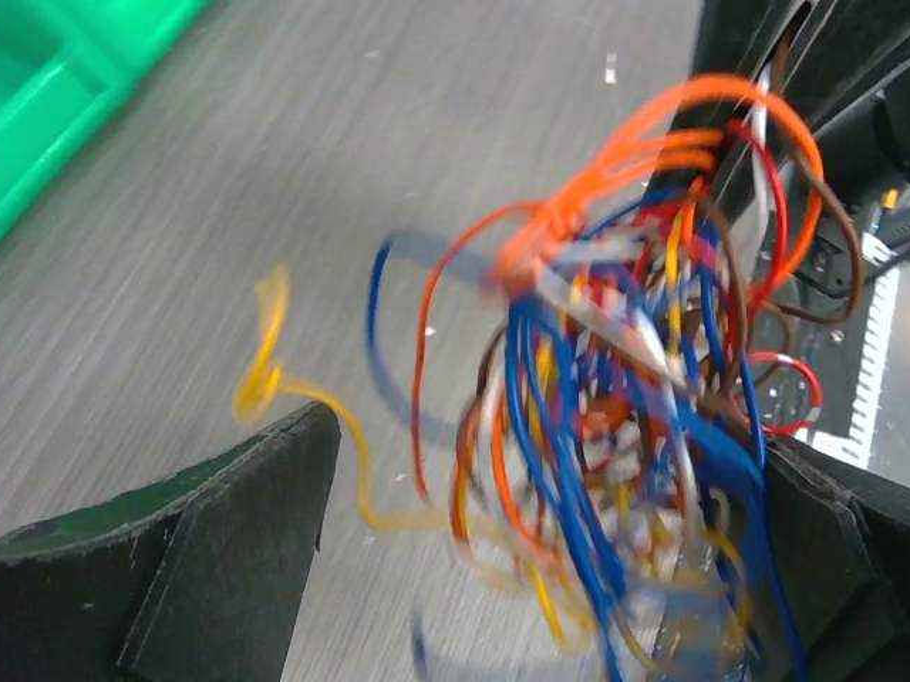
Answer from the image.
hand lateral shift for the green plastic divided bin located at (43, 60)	23 centimetres to the left
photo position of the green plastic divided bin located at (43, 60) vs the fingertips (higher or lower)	higher
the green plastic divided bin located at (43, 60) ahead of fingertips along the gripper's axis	21 centimetres
